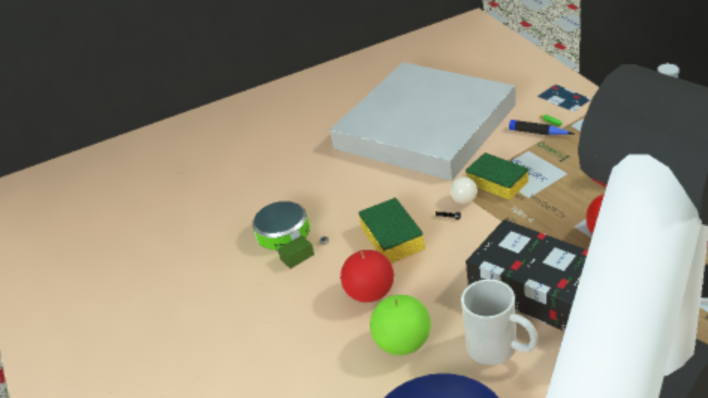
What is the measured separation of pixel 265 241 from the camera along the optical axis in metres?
1.286

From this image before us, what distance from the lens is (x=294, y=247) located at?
4.120 ft

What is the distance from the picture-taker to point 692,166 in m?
0.531

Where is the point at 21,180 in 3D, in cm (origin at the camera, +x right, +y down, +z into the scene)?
(-58.9, -3.3, 155.8)

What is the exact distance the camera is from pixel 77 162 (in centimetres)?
157.7

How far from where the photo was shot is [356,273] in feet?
3.723

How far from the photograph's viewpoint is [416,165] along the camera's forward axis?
1387 millimetres

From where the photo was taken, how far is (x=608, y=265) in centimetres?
53.6

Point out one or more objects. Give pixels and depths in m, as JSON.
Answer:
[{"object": "marker", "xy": [536, 127], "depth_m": 1.414}, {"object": "sponge", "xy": [391, 229], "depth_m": 1.236}, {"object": "ball", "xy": [463, 190], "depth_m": 1.282}]

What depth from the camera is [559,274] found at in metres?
1.073

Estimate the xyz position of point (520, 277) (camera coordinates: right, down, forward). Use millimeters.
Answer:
(219, 104, 1080)
